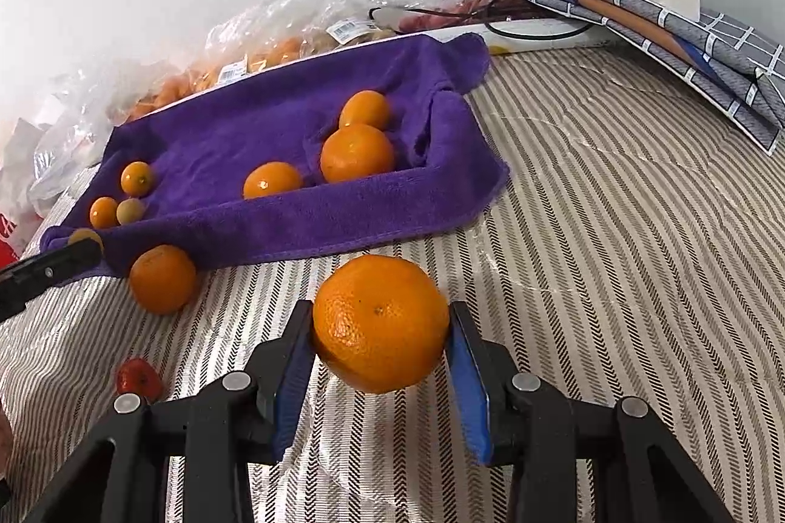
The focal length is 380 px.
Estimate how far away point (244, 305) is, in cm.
18.2
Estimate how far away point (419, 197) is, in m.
0.165
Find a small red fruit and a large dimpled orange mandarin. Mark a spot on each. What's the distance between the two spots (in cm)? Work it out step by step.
Small red fruit: pixel (136, 376), depth ≈ 14.0 cm
Large dimpled orange mandarin: pixel (378, 311), depth ≈ 10.1 cm
Difference in the image plane ≈ 12.8 cm
Depth difference = 14.0 − 10.1 = 3.9 cm
Straight-line distance = √(difference in the image plane² + depth difference²) = √(12.8² + 3.9²) = 13.4 cm
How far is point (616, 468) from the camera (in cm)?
5.1
